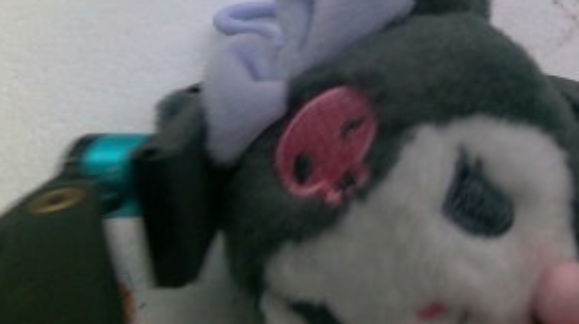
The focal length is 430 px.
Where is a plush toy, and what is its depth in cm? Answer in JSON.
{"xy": [396, 144], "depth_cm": 6.5}
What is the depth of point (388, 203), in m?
0.063
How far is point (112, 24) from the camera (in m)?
0.131
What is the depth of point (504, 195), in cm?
6.4
